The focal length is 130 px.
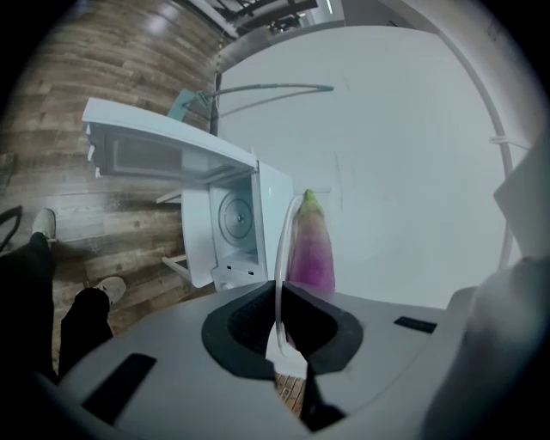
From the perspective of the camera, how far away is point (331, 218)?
58.7 centimetres

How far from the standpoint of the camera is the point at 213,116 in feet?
2.840

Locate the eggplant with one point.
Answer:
(311, 250)

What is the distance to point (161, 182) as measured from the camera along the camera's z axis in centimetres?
60.9

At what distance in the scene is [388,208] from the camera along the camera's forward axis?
473 millimetres

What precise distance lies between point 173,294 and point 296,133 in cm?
119.6

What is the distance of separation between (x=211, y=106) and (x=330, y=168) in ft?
3.870

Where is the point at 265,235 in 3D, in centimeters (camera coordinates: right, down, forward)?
(-2.8, 4.7, 35.5)

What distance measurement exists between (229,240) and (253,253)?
109 mm

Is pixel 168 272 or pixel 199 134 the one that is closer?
pixel 199 134

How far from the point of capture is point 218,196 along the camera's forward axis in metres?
0.463

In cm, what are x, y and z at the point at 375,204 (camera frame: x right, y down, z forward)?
(44.9, -6.4, 49.7)

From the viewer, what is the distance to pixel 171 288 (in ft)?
2.018

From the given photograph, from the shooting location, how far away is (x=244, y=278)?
39.7 centimetres

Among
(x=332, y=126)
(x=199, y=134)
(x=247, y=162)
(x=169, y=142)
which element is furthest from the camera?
(x=332, y=126)

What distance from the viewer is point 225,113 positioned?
815mm

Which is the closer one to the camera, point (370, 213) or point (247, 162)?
point (247, 162)

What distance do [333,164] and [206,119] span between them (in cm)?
106.7
